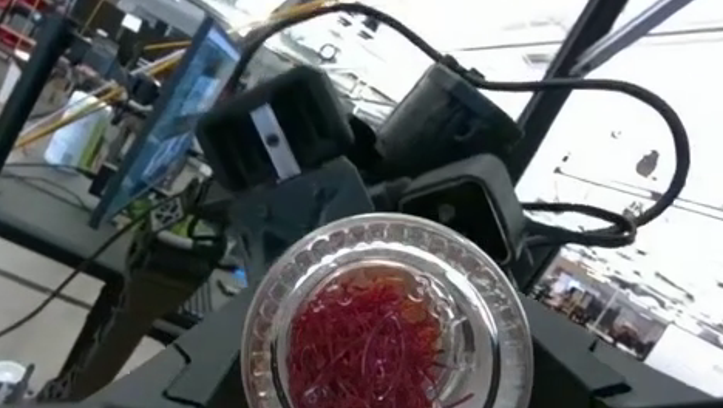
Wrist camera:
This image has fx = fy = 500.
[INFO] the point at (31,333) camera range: 2.15 metres
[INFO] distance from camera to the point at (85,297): 2.65 metres
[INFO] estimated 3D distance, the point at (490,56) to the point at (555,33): 0.70 metres
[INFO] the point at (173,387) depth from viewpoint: 0.06 metres
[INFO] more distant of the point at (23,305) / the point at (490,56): the point at (490,56)
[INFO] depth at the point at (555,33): 3.88 metres
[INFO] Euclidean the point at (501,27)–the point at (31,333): 4.08 metres
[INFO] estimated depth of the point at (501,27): 4.38 metres
